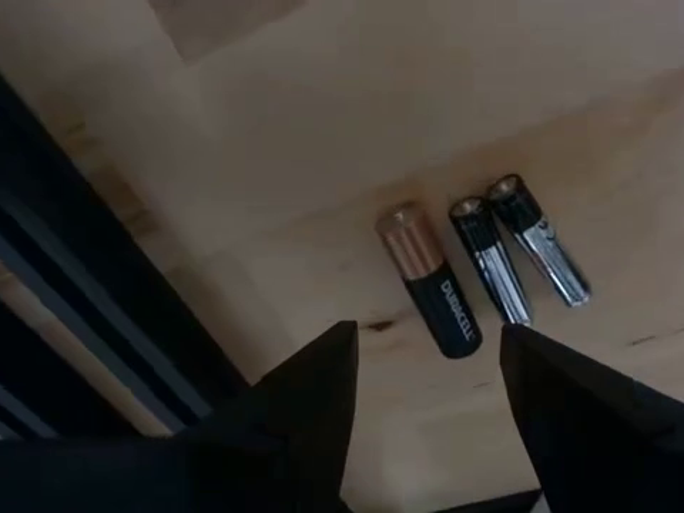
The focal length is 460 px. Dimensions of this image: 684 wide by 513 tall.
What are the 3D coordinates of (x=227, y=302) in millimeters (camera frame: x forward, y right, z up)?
(150, -36, -15)

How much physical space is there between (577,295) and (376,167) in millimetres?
69

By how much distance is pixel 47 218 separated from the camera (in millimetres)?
118

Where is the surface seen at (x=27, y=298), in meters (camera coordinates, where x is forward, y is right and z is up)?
(0.148, -0.095, -0.013)

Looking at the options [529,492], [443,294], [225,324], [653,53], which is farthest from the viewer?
[529,492]

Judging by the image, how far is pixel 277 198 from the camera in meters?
0.129

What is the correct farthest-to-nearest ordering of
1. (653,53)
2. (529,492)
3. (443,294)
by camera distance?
(529,492) → (443,294) → (653,53)

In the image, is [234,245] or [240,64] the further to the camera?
[234,245]

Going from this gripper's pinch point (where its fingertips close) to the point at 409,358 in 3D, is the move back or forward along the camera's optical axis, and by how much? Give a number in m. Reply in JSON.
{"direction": "forward", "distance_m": 0.048}

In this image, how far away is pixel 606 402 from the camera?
0.063 m

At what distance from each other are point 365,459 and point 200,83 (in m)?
0.151

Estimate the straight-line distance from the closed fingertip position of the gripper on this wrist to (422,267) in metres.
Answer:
0.025

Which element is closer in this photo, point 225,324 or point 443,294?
point 443,294

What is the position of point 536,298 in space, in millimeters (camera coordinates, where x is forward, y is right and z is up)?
(138, 60, -13)

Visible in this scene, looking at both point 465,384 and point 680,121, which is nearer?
point 680,121

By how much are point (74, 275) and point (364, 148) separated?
8.1cm

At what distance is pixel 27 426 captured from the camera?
15.5 cm

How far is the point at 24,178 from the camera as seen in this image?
0.116 metres

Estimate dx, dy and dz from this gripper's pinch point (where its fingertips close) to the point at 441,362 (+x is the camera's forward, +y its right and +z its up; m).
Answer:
(0.048, 0.014, -0.016)

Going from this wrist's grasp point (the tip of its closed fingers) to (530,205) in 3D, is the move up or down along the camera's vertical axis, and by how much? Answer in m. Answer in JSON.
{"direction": "up", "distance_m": 0.033}

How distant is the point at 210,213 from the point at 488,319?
0.090 metres

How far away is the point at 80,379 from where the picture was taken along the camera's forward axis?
167 millimetres

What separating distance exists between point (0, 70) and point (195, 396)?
10.0 centimetres

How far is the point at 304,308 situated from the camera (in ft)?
0.486

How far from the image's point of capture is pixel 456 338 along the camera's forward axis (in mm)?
136

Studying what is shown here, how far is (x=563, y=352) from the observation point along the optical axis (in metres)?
0.082
